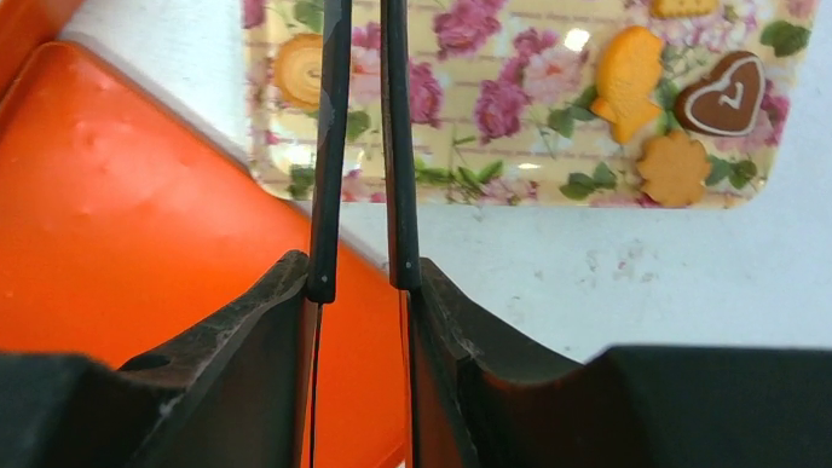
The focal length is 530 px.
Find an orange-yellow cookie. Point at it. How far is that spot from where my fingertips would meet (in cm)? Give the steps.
Where the fingertips would meet: pixel (357, 259), depth ≈ 14.9 cm
Orange-yellow cookie: pixel (629, 71), depth ≈ 27.0 cm
Ahead = object depth - fingertip depth = 27.0 - 14.9 = 12.1 cm
Right of the fingertips ≈ 13.8 cm
Down from the fingertips ≈ -8.2 cm
Straight-line distance = √(ahead² + right² + down²) = √(12.1² + 13.8² + (-8.2)²) = 20.1 cm
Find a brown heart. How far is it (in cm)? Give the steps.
Pixel: (718, 102)
Edge pixels: (710, 133), (732, 52)
Size in the image = √((732 - 710)² + (133 - 52)²) = 84 px
Actual size ≈ 4.5 cm
Distance from the camera = focal length × actual size / size in the image = 530 × 4.5 / 84 = 28.4 cm
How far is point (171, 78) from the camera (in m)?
0.286
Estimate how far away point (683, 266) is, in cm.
33.4
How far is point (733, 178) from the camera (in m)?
0.312
